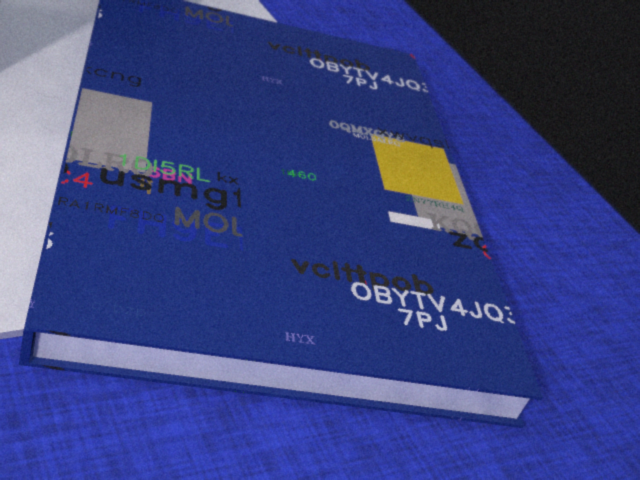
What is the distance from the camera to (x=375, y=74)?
0.322 m

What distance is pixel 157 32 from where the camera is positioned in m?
0.298

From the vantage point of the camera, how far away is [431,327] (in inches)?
8.65

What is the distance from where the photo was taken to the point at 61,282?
19.4cm

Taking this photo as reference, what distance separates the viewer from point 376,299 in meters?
0.222

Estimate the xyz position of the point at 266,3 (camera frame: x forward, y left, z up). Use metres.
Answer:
(0.377, 0.023, 0.101)

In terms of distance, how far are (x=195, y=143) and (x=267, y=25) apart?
9.2 centimetres

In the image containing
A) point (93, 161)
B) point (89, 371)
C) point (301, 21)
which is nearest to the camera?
point (89, 371)

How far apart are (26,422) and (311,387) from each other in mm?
63

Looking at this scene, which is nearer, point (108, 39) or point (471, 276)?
point (471, 276)

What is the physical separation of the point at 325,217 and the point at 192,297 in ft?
0.177

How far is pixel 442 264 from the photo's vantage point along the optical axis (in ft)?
0.794

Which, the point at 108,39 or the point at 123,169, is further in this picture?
the point at 108,39

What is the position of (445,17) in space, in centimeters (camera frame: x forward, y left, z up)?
(237.7, -33.7, 59.7)

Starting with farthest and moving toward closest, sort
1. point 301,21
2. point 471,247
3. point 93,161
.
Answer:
point 301,21 → point 471,247 → point 93,161

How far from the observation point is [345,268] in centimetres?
22.8

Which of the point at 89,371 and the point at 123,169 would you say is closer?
the point at 89,371

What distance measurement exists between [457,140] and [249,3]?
4.20 inches

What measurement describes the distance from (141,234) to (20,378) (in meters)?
0.045

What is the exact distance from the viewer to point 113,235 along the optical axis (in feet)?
0.694

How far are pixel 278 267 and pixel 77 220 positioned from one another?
0.163 ft

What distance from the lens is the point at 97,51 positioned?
0.276 m

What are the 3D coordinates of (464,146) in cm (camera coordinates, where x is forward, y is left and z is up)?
(32.9, -5.4, 3.5)
